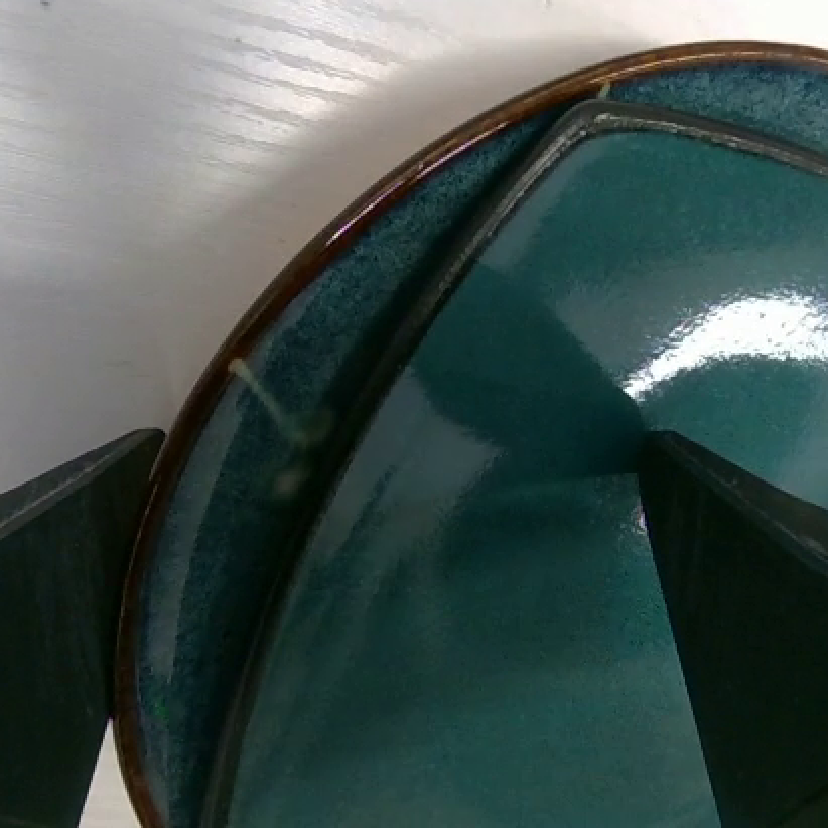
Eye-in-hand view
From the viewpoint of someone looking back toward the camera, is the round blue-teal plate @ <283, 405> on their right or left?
right

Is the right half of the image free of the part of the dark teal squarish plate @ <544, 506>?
no

